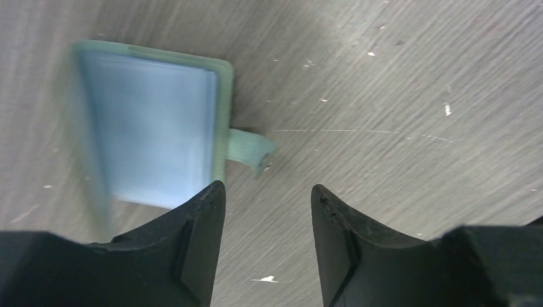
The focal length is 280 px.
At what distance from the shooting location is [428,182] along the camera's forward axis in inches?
7.20

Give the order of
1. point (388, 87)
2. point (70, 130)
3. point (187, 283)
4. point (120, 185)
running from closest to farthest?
point (187, 283) → point (388, 87) → point (70, 130) → point (120, 185)

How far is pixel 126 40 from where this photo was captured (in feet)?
0.49

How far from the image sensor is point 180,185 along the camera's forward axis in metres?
0.20

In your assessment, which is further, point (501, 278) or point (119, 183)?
point (119, 183)

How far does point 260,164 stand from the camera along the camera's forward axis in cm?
18.4

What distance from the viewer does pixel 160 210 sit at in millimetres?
210

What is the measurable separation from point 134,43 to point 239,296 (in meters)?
0.22

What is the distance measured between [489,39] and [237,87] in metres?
0.13

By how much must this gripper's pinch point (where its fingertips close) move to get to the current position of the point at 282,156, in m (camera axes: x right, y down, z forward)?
(0.009, -0.017, 0.031)

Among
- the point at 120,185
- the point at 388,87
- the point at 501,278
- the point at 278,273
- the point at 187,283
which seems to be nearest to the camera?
the point at 501,278

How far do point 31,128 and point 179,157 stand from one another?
0.328ft

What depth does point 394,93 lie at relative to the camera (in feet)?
0.51

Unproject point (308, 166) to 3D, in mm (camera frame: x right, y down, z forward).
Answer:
(25, 7, 182)

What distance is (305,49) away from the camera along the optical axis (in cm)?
14.7

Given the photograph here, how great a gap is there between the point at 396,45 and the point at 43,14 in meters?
0.19

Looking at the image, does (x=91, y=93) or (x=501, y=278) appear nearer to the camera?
(x=501, y=278)

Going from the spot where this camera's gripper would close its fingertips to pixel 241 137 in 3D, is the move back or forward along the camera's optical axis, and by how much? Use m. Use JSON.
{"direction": "forward", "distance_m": 0.025}

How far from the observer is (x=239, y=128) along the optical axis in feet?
0.56

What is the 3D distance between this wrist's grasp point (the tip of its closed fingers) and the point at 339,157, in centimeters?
5.7

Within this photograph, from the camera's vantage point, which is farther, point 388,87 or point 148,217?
point 148,217

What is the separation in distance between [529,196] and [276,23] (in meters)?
0.20

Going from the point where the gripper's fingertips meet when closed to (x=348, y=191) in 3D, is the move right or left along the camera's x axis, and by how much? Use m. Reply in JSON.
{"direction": "right", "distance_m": 0.055}

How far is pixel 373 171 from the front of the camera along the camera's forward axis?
7.13 inches

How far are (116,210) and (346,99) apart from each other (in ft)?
0.61

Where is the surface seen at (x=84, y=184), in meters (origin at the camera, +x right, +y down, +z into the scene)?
(-0.138, 0.022, 0.202)

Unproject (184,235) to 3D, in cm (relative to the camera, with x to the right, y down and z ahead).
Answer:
(-2.5, 2.3, 8.0)
